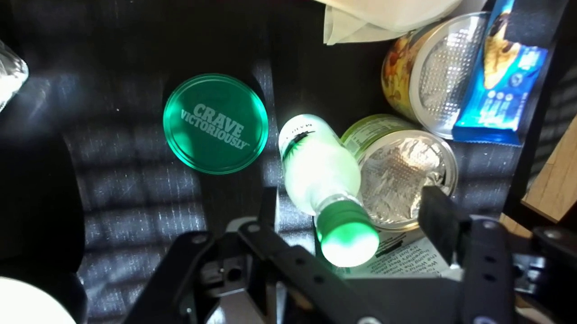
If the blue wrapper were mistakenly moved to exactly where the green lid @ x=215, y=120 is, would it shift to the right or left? left
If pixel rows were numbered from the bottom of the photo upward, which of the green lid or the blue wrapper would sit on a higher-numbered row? the blue wrapper
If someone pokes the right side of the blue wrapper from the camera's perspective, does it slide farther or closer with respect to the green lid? closer
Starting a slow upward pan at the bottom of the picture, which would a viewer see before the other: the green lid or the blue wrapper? the green lid
